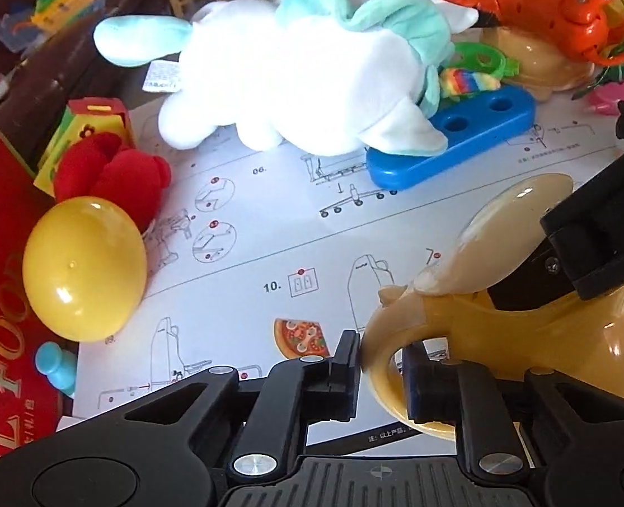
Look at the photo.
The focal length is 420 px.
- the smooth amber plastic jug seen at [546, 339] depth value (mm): 101
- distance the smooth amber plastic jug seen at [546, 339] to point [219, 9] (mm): 305
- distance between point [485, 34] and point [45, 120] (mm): 1378
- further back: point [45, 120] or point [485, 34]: point [45, 120]
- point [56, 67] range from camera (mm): 1267
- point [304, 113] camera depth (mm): 252
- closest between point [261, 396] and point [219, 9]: point [261, 396]
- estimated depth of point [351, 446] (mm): 189
